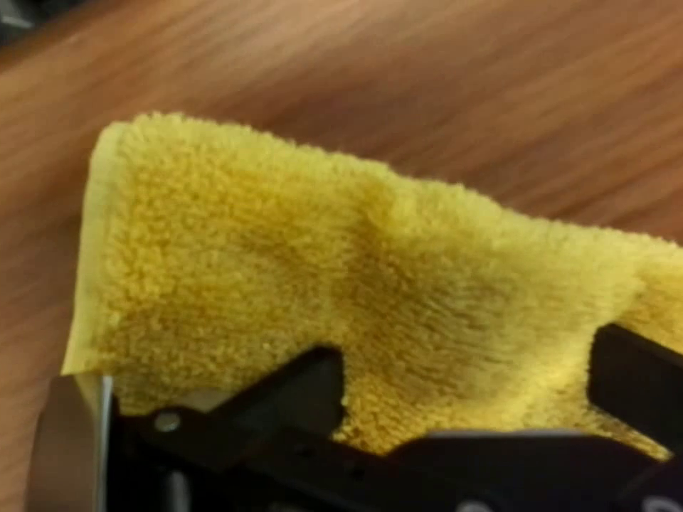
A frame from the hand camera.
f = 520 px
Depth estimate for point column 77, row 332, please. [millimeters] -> ~130 mm
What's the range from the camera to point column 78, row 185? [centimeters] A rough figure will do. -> ~13 cm
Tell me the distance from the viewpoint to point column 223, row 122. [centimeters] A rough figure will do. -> ~13 cm
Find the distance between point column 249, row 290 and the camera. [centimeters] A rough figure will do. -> ~13 cm
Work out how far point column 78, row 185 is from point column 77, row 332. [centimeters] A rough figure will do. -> ~4 cm
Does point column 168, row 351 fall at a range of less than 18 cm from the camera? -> yes
